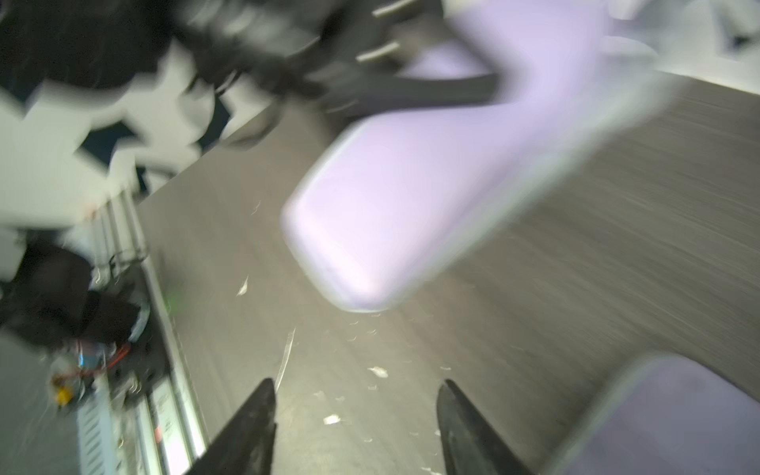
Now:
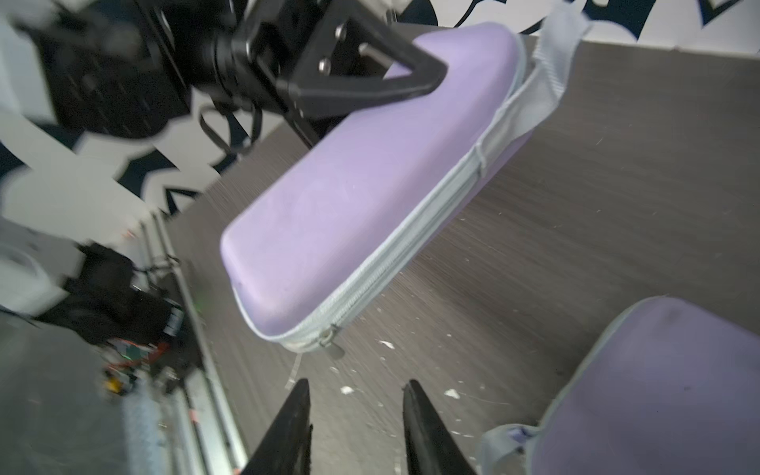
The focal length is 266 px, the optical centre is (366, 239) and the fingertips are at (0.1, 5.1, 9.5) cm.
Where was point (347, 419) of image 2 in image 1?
[332, 453]
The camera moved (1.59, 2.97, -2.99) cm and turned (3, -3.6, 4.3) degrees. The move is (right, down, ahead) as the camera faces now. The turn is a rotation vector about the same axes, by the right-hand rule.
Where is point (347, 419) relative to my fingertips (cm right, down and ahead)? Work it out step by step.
Match in image 1: (332, 453)
Lens distortion: small
With the camera's turn undone = (332, 453) rotated by (-3, 3.6, -4.3) degrees = (365, 477)
Shift in y = 477 − 419 = 58 px
Pixels from centre = 477 − 239 = 238 px
Depth = (focal length × move down − pixels from centre × move ahead) / shift = (266 × 2.97 − 238 × (-2.99)) / 58 = (790.02 − (-711.62)) / 58 = 1501.64 / 58 = 25.9 cm
Right of the camera ≈ -1.8 cm
Down from the camera ≈ 16.3 cm
From the fingertips = (right, down, depth) − fingertips = (-1.8, 16.3, 25.9) − (0.1, 5.1, 9.5) = (-1.9, 11.2, 16.4) cm
Between the fingers? no
